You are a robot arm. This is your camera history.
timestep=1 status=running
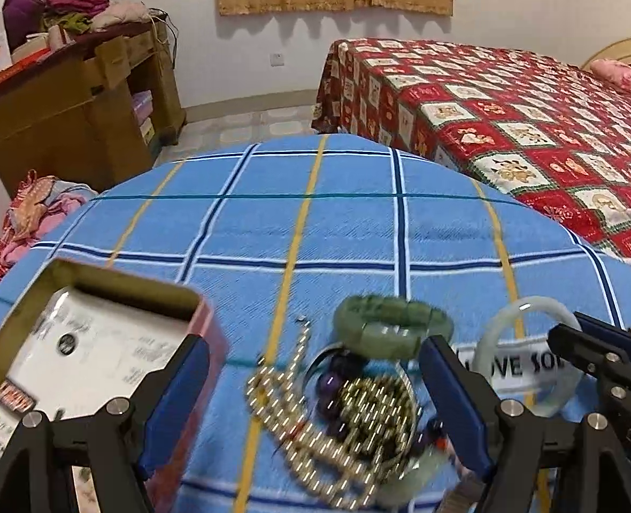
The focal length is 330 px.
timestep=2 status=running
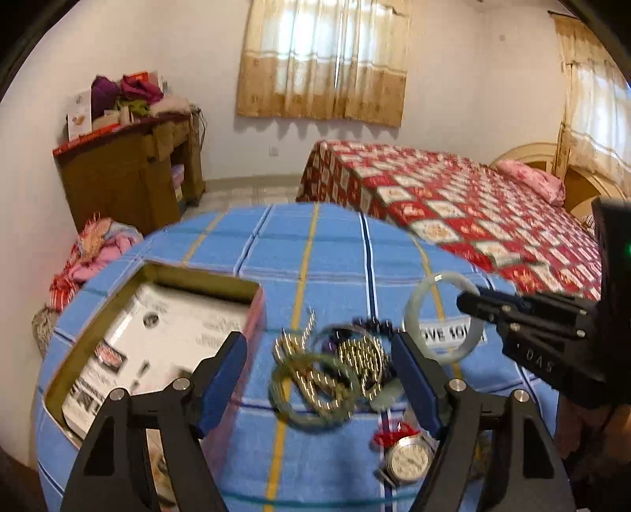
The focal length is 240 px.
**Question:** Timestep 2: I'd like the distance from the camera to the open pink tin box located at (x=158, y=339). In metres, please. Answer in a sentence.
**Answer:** The depth is 0.193 m.

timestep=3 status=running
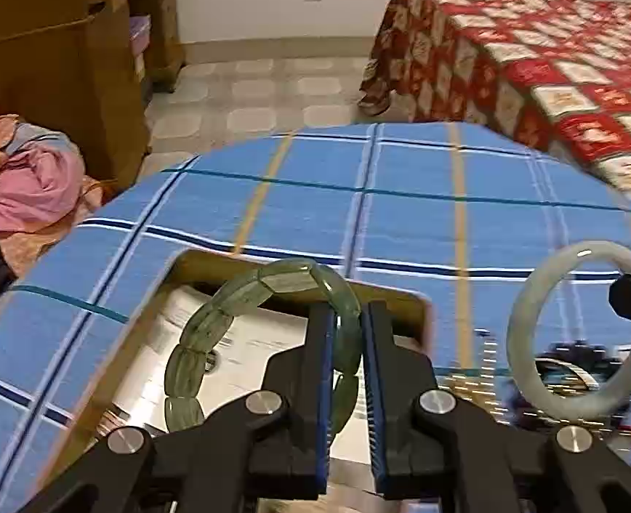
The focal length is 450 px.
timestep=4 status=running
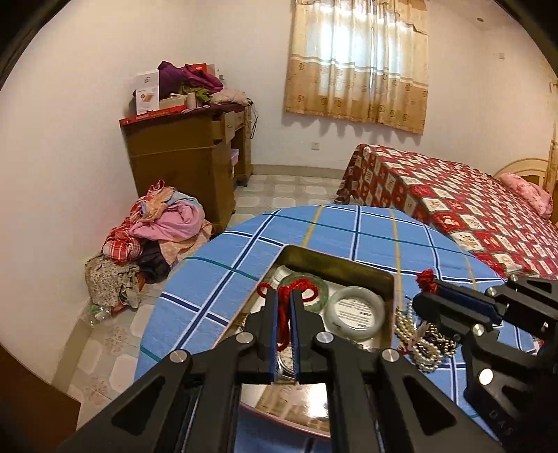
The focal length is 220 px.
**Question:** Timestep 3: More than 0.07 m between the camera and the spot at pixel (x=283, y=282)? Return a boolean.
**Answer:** True

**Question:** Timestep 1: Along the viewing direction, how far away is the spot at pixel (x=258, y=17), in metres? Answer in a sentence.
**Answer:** It's roughly 1.612 m from the lens.

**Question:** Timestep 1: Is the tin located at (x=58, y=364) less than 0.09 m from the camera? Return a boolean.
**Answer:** False

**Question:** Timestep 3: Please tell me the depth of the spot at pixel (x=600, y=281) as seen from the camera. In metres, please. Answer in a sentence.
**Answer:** Its depth is about 0.284 m.

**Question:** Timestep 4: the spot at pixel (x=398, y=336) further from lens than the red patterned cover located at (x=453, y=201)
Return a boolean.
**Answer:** False

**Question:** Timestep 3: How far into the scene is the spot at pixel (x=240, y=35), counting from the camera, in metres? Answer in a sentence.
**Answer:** I'd estimate 2.036 m.

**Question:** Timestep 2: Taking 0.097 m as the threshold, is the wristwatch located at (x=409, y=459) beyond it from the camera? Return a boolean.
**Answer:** True

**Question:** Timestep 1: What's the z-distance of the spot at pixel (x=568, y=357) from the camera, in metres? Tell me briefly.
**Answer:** Depth: 0.130 m.

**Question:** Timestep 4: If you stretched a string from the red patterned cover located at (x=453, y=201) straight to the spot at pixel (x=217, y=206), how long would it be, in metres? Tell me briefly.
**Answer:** Around 1.174 m, point to point.

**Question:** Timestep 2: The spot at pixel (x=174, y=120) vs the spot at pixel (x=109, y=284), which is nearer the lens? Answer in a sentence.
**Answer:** The spot at pixel (x=109, y=284) is the nearer one.

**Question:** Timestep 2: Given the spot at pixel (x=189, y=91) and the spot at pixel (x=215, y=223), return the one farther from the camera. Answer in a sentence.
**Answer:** The spot at pixel (x=189, y=91), it's more distant.

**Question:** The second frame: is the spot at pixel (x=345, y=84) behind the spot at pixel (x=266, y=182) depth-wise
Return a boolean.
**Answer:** False

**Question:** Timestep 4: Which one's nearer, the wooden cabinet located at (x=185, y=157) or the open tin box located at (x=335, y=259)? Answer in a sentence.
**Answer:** Pretty sure it's the open tin box.

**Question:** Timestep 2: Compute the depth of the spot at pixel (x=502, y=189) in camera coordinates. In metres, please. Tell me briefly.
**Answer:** 0.958 m.

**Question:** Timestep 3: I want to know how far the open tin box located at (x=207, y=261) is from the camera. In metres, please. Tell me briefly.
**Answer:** 0.262 m.

